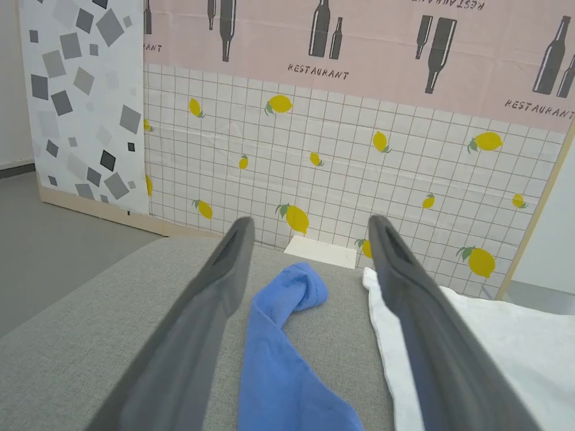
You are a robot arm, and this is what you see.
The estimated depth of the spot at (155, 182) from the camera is 111.1 centimetres.
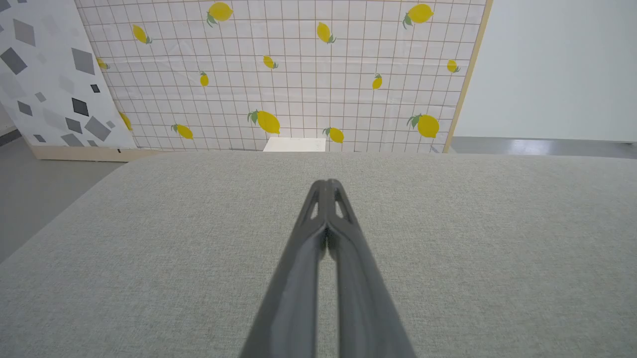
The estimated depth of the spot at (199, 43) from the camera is 78.9 centimetres.
